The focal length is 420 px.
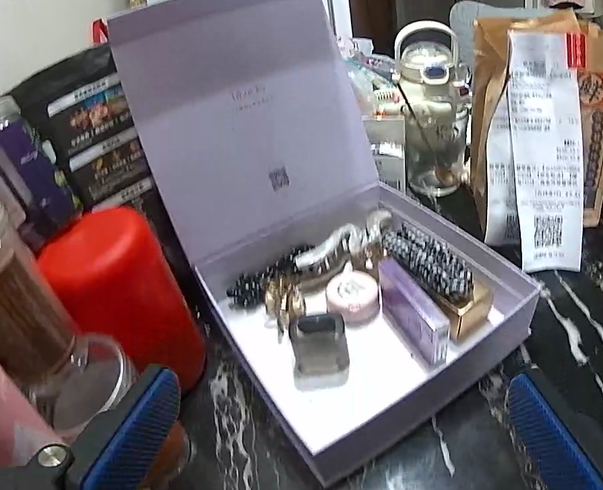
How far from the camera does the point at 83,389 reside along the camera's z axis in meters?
0.223

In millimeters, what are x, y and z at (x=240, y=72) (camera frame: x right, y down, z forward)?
(-61, -166, 373)

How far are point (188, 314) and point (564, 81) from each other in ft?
1.391

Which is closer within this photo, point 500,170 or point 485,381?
point 485,381

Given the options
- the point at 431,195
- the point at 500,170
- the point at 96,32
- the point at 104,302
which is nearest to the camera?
the point at 104,302

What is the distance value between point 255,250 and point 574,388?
325 mm

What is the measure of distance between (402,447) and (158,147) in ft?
1.066

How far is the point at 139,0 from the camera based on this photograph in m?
0.565

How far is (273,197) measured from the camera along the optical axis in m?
0.408

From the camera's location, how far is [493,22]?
36.5 centimetres

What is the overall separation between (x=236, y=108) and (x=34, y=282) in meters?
0.248

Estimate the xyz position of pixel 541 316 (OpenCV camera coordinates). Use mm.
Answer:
(226, 68, 341)

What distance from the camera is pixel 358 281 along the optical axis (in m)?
0.383

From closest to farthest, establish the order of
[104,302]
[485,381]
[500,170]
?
1. [104,302]
2. [485,381]
3. [500,170]

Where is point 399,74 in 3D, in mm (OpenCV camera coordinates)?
(141, -252, 561)

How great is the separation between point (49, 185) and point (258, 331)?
22.8 cm

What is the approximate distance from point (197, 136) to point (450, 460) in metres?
0.346

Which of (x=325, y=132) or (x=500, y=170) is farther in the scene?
(x=325, y=132)

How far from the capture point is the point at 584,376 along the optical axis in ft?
0.918

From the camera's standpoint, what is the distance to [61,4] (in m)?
0.574

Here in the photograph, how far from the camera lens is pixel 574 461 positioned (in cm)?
6.4

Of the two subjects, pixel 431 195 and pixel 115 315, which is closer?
pixel 115 315

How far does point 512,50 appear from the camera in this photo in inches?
13.42
